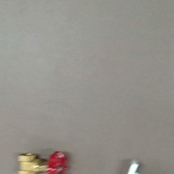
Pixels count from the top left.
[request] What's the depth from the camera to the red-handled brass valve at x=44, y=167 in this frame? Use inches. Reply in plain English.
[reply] Relative to the camera, the red-handled brass valve at x=44, y=167 sits at a depth of 20.5 inches.
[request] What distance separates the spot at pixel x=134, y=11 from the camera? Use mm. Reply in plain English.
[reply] The distance between the lens and the spot at pixel x=134, y=11 is 530 millimeters.
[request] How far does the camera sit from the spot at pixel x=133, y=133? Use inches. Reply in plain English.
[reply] Measured from the camera, the spot at pixel x=133, y=133 is 20.9 inches away.
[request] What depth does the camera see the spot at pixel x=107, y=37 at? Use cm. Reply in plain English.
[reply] The spot at pixel x=107, y=37 has a depth from the camera of 53.4 centimeters.
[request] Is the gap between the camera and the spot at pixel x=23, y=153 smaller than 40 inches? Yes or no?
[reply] yes
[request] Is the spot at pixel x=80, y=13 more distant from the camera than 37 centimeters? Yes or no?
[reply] yes
